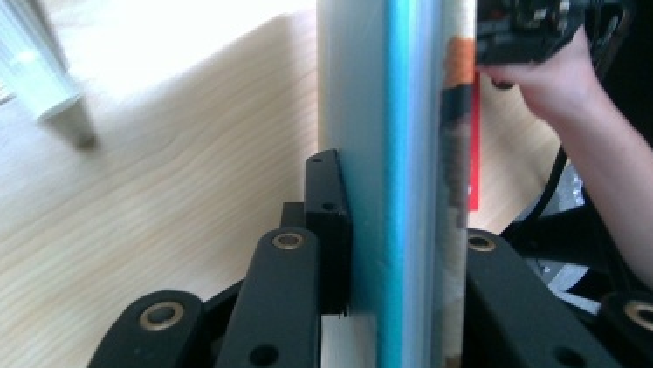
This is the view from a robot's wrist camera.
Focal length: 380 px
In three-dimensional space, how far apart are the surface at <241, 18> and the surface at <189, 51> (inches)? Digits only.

2.0

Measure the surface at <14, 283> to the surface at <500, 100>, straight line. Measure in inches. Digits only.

18.3

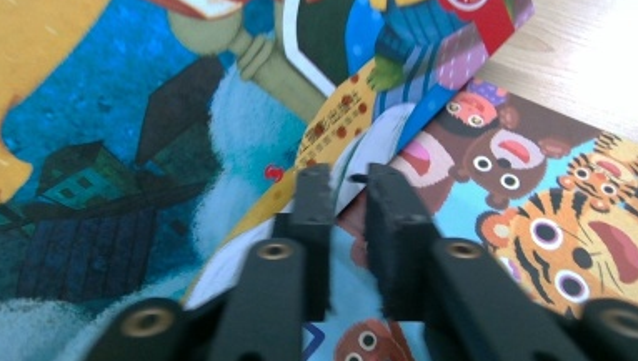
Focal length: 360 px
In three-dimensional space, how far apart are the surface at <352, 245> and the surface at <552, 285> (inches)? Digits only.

2.2

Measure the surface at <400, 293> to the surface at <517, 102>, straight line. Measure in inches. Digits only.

3.8

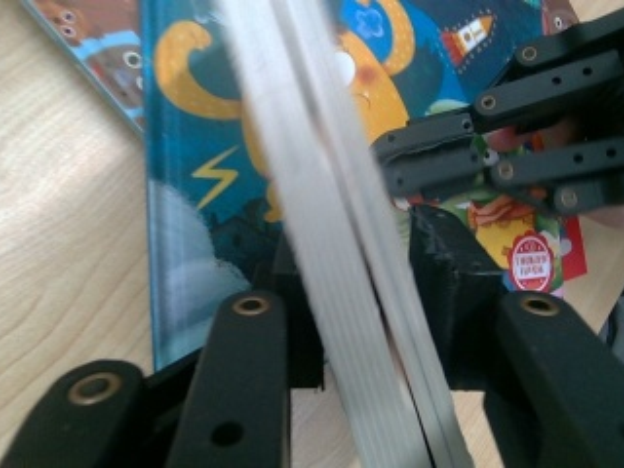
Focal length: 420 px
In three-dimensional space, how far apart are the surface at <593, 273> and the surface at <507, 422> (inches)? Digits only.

10.9

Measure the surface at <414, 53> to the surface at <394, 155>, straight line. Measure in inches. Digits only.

2.9

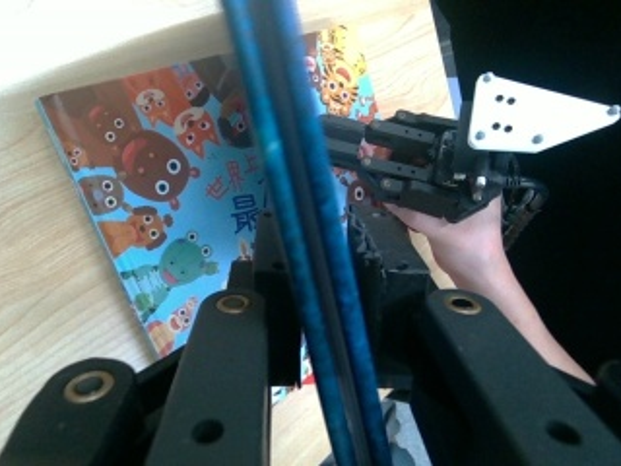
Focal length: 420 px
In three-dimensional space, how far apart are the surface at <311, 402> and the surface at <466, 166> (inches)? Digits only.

9.4

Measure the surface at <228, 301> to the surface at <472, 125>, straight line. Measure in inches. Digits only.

8.9

